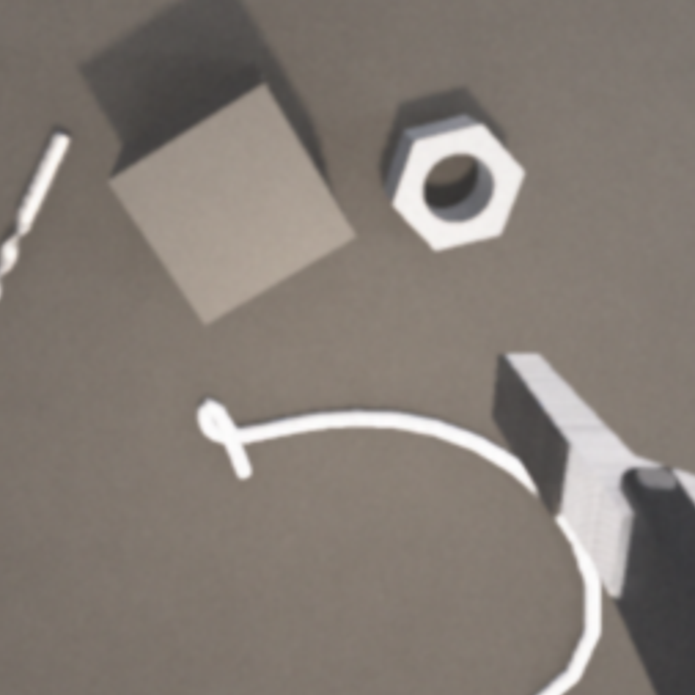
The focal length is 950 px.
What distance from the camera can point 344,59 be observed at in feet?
1.053

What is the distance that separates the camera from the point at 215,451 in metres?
0.374

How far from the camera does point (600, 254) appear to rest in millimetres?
363

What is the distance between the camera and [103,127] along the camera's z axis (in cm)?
31.8

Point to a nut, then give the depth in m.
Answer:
(471, 210), 0.337 m

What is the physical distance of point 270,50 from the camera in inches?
12.44

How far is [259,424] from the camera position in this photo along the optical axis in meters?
0.372

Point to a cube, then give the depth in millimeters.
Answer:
[229, 196], 279 millimeters
